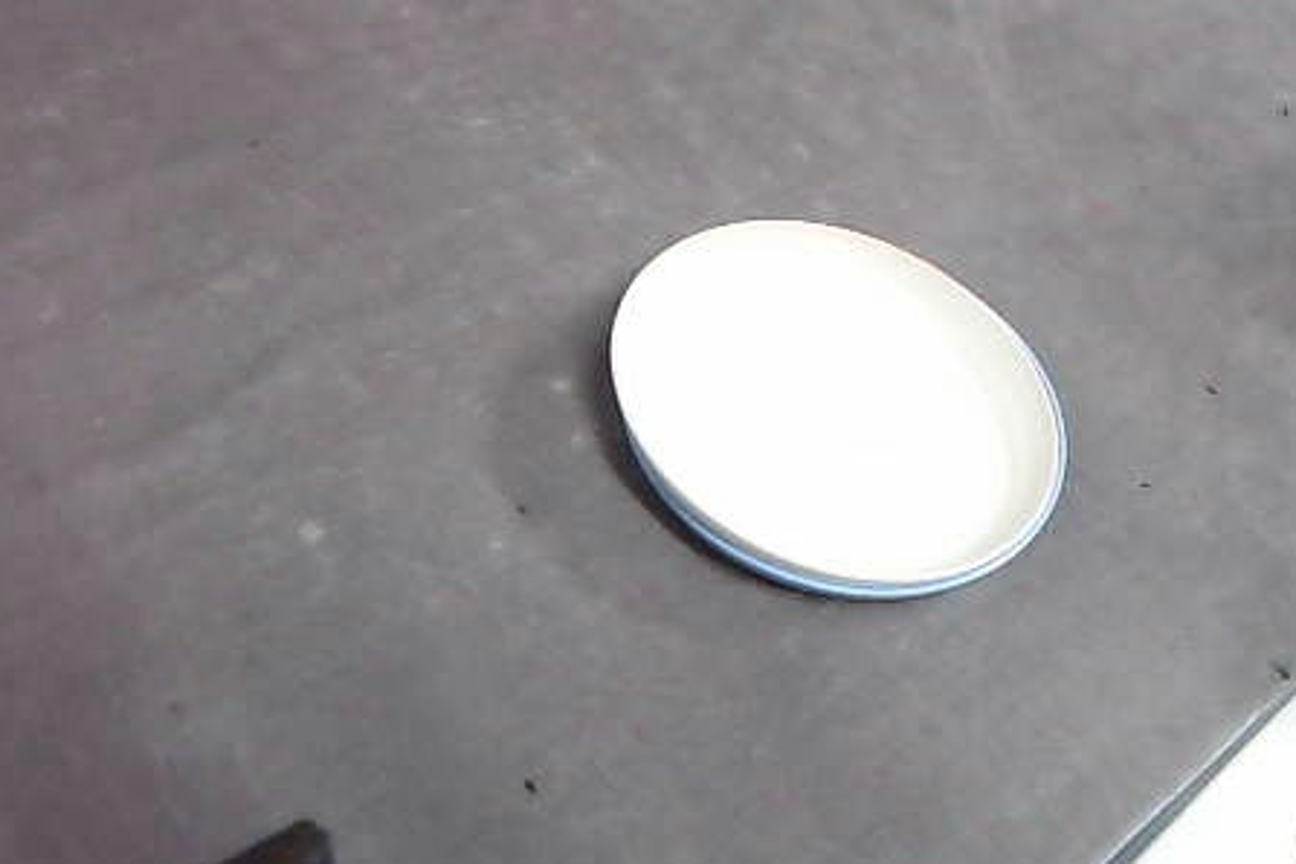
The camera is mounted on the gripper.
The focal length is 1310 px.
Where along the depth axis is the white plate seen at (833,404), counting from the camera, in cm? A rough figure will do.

~59 cm

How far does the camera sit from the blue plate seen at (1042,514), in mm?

~557 mm

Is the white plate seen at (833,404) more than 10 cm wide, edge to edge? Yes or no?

Yes

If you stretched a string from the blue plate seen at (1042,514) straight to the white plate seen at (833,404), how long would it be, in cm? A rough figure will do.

~11 cm

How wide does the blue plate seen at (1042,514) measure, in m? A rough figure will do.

~0.20 m

